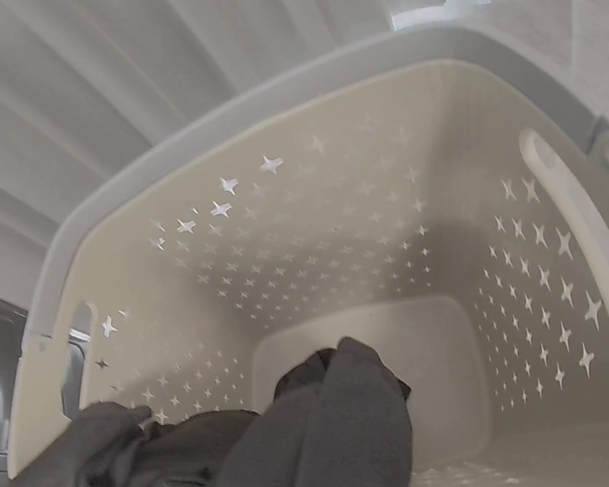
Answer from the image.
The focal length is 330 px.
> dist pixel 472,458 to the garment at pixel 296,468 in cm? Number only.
33.5
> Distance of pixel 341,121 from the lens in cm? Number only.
24.2
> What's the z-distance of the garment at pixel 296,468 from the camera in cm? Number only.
11.1
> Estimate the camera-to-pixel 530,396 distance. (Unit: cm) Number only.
24.7
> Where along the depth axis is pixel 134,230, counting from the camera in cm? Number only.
29.0
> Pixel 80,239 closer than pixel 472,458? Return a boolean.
True
